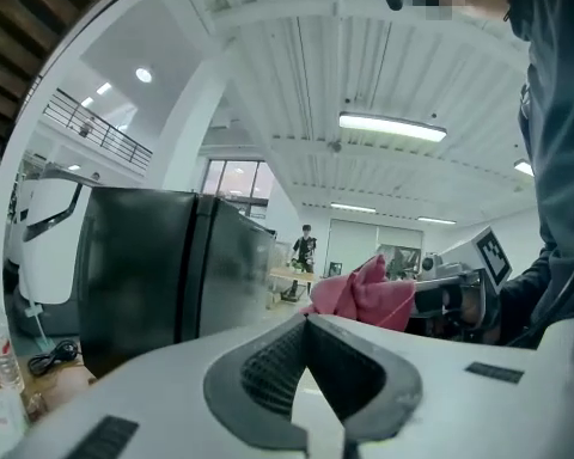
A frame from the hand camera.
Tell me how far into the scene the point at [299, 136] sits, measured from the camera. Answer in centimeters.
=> Depth: 268.0 cm.
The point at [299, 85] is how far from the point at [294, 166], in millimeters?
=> That's roughly 2031 mm.
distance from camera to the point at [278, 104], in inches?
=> 81.1 in from the camera.
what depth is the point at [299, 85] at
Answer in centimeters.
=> Approximately 169.2 cm.
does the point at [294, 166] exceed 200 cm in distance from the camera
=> yep
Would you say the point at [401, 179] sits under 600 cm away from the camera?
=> yep
